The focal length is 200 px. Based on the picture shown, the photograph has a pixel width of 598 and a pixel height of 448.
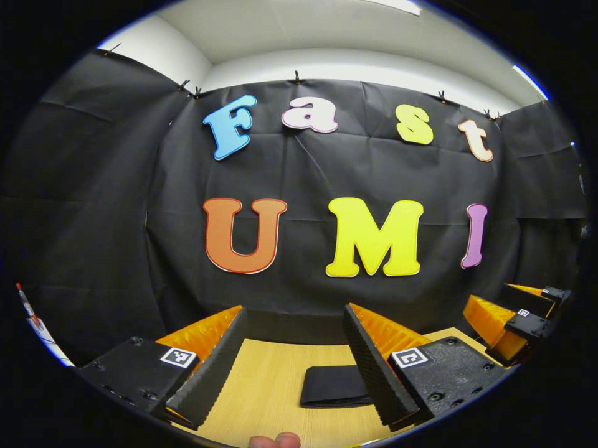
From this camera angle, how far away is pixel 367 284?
523 millimetres

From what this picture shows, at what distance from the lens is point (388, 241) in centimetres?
51.9

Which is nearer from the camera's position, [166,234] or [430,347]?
[430,347]

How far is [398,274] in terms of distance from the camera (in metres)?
0.51

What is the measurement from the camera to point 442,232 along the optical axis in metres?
0.50

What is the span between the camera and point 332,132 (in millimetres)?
546

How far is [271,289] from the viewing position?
0.55 meters

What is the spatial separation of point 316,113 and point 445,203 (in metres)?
0.52

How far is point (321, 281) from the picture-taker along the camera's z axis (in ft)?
1.77

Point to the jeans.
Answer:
(333, 387)

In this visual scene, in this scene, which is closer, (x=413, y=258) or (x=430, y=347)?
(x=430, y=347)

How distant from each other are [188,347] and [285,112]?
68.7 centimetres

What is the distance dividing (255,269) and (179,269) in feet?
0.93

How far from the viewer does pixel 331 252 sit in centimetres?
54.1

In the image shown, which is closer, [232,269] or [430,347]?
[430,347]

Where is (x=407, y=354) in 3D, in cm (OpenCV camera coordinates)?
(4.0, 5.5, 5.0)

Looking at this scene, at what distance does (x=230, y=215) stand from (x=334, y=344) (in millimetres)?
578

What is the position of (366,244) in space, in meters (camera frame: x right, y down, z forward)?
(0.187, 0.065, 0.525)
